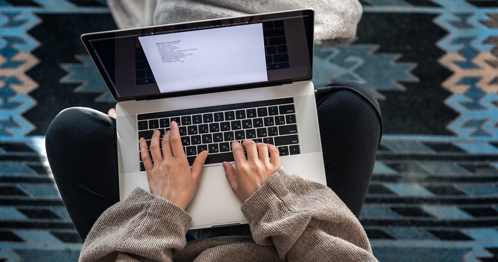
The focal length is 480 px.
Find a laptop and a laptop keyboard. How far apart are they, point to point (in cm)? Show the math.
Laptop: pixel (214, 96), depth ~ 85.8 cm
Laptop keyboard: pixel (226, 127), depth ~ 84.8 cm
Offset across the image ~ 5.9 cm
Depth offset = 85.8 - 84.8 = 1.0 cm
Total distance = sqrt(offset across the image**2 + depth offset**2) = sqrt(5.9**2 + 1.0**2) = 6.0 cm
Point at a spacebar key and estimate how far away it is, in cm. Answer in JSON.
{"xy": [214, 158], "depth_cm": 84.1}
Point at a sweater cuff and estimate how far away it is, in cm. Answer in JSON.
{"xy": [158, 209], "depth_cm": 78.6}
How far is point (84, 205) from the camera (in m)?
0.868
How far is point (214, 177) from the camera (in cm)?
83.8
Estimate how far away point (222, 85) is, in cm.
84.9
